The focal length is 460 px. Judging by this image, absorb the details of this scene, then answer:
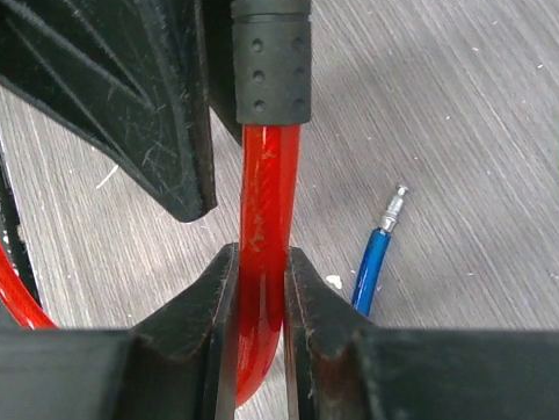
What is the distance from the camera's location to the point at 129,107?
0.11 m

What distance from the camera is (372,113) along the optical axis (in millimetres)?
311

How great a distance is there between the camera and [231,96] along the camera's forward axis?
0.14 meters

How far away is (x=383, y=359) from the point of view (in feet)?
0.11

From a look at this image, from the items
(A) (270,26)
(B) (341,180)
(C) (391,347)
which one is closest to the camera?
(C) (391,347)

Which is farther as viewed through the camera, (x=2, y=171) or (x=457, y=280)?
(x=2, y=171)

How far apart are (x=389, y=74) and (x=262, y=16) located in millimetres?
247

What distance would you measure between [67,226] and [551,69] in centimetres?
34.8

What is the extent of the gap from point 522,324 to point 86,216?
29.2cm

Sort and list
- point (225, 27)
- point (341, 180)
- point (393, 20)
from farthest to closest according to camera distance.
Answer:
point (393, 20), point (341, 180), point (225, 27)

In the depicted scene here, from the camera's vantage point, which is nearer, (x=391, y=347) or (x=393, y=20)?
(x=391, y=347)

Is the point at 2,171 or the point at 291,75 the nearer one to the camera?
the point at 291,75

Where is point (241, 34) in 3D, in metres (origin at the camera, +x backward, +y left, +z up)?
(-0.091, 0.008, 0.036)

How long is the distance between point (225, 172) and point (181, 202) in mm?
195

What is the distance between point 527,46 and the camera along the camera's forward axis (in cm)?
30.7

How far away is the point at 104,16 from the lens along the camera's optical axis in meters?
0.09

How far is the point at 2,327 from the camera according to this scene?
30.8 cm

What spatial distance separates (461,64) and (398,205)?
4.37 inches

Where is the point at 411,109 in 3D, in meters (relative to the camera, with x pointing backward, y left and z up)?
(-0.308, -0.089, 0.068)

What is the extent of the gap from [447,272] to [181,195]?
0.697 ft

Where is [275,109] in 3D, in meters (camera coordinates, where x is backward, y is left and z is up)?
(-0.095, 0.001, 0.021)

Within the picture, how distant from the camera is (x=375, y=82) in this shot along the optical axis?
0.32m

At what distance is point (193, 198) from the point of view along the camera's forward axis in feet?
0.39
